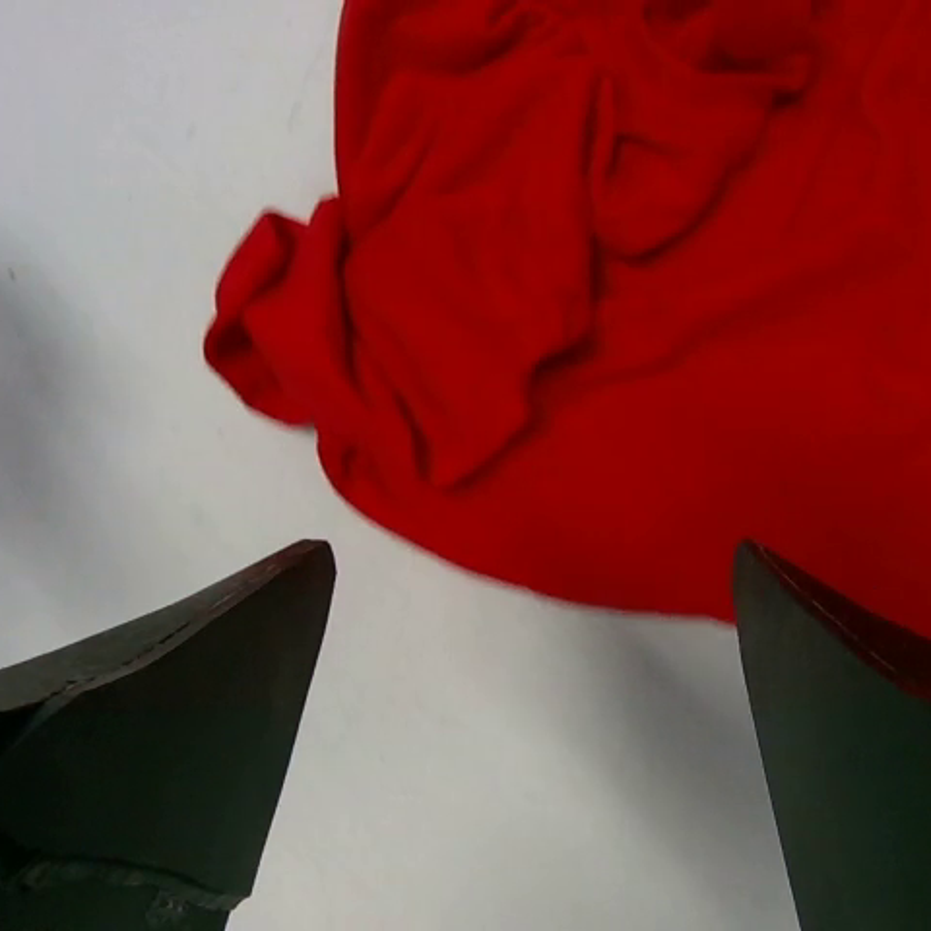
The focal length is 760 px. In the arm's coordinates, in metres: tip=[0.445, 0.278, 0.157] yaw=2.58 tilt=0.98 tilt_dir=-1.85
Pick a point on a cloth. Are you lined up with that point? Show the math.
Cloth: pixel (664, 282)
Going straight down, the gripper lands at: (689, 538)
Offset right in the picture ≈ -0.007 m
Offset up in the picture ≈ 0.090 m
Picture right, in the arm's axes = (cos(yaw), sin(yaw)) = (cos(2.58), sin(2.58)) = (-0.846, 0.533)
Picture up, in the arm's axes = (-sin(yaw), cos(yaw)) = (-0.533, -0.846)
Move = offset right × picture right + offset up × picture up = -0.007 × (-0.846, 0.533) + 0.090 × (-0.533, -0.846) = (-0.042, -0.080) m
Goal = tip + move = (0.445, 0.278) + (-0.042, -0.080) = (0.403, 0.198) m
Length of the move = √((-0.042)² + (-0.080)²) = 0.090 m
Lined up (within 0.02 m)? 0.090 ≥ 0.02, so no
